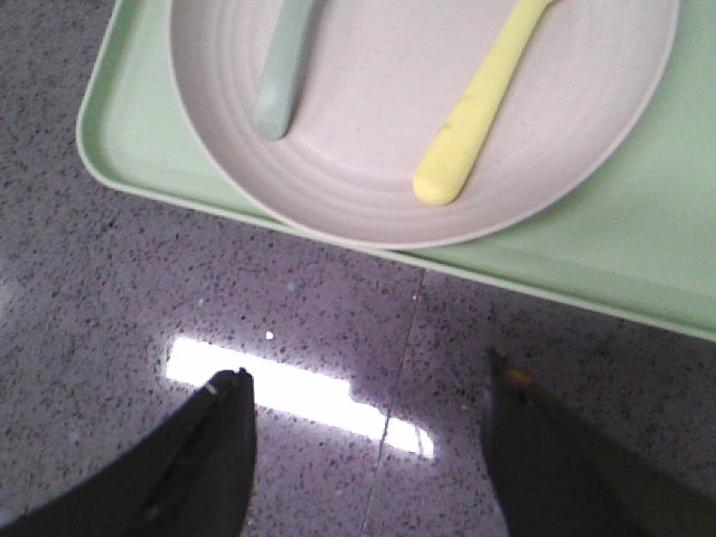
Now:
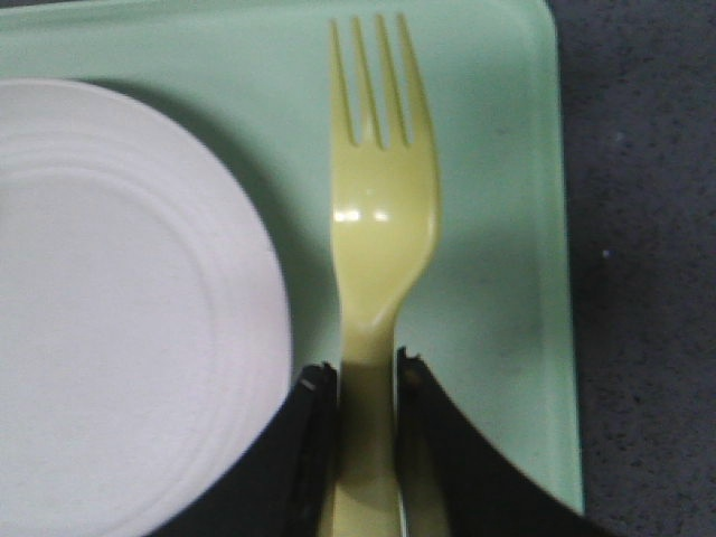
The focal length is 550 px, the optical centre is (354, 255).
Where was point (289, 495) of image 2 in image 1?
on the gripper
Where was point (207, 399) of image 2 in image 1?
[534, 99]
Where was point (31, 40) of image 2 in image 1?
out of view
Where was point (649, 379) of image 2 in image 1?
out of view
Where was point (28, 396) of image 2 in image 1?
[378, 59]
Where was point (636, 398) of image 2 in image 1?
out of view
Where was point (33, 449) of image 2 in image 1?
[369, 102]
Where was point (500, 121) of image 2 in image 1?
out of view
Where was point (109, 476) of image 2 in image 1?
[427, 139]
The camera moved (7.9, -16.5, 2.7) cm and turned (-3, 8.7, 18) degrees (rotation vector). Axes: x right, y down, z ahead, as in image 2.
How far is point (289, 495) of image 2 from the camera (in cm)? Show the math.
Same point in image 1: it moves with the camera, so can't triangulate
Estimated depth: about 6.9 cm
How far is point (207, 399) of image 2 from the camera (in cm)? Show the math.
Same point in image 1: (534, 99)
Lens distortion: small
Corrected for the turn = (534, 99) rotated by (3, -8.7, -18) degrees = (389, 38)
Parallax in y = 38 - 399 = -361 px
Pixels from centre = 38 - 255 = -217 px
Depth = (focal length * move down - pixels from centre * move ahead) / parallax = (550 * (-16.5) - (-217) * 2.7) / (-361) = (-9075 - (-585.9)) / (-361) = -8489.1 / (-361) = 23.5 cm
